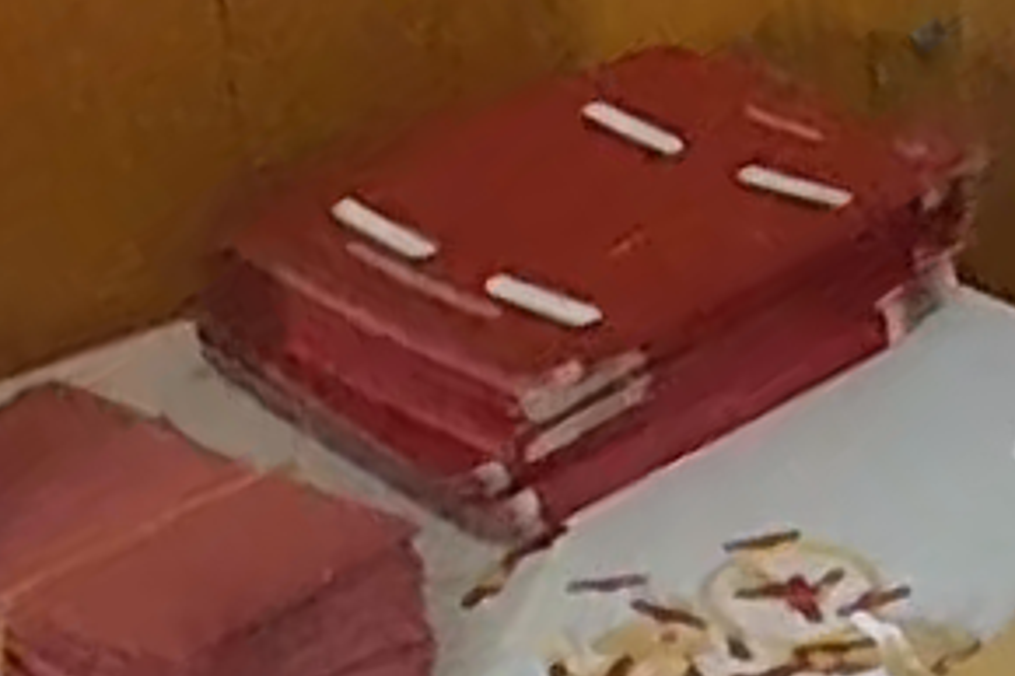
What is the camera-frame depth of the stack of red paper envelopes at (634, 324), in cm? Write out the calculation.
Edge pixels: (348, 460), (937, 138)
Physical size across the view: about 27.8 cm
Apparent size = sqrt((937 - 348)^2 + (460 - 138)^2) = 671 px
Focal length: about 2050 px
Distance from the camera = focal length * physical size / apparent size = 2050 * 27.8 / 671 = 84.9 cm
